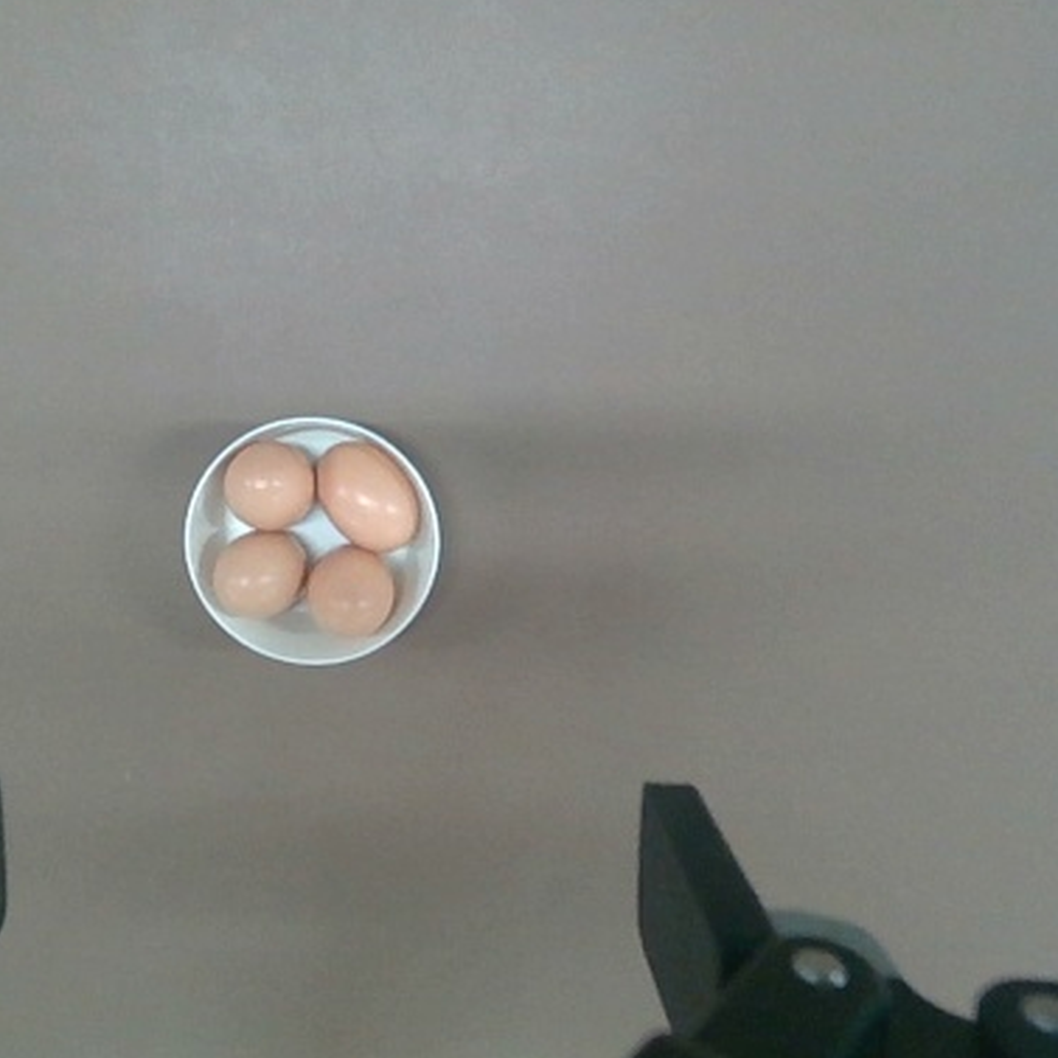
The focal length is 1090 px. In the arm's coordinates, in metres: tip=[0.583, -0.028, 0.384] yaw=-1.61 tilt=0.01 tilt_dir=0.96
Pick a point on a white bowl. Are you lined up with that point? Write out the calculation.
White bowl: pixel (287, 635)
Spot straight below the gripper: (378, 460)
Offset right in the picture ≈ -0.046 m
Offset up in the picture ≈ -0.086 m
Picture right, in the arm's axes = (cos(yaw), sin(yaw)) = (cos(-1.61), sin(-1.61)) = (-0.039, -0.999)
Picture up, in the arm's axes = (-sin(yaw), cos(yaw)) = (0.999, -0.039)
Move = offset right × picture right + offset up × picture up = -0.046 × (-0.039, -0.999) + (-0.086) × (0.999, -0.039) = (-0.084, 0.049) m
Goal = tip + move = (0.583, -0.028) + (-0.084, 0.049) = (0.499, 0.021) m
Distance to move = √((-0.084)² + 0.049²) = 0.097 m
Lined up (within 0.02 m)? 0.097 ≥ 0.02, so no
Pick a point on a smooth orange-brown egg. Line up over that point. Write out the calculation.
Smooth orange-brown egg: pixel (256, 579)
Spot straight below the gripper: (378, 460)
Offset right in the picture ≈ -0.057 m
Offset up in the picture ≈ -0.054 m
Picture right, in the arm's axes = (cos(yaw), sin(yaw)) = (cos(-1.61), sin(-1.61)) = (-0.039, -0.999)
Picture up, in the arm's axes = (-sin(yaw), cos(yaw)) = (0.999, -0.039)
Move = offset right × picture right + offset up × picture up = -0.057 × (-0.039, -0.999) + (-0.054) × (0.999, -0.039) = (-0.052, 0.059) m
Goal = tip + move = (0.583, -0.028) + (-0.052, 0.059) = (0.531, 0.031) m
Distance to move = √((-0.052)² + 0.059²) = 0.079 m
Lined up before moving (within 0.02 m)? 0.079 ≥ 0.02, so no
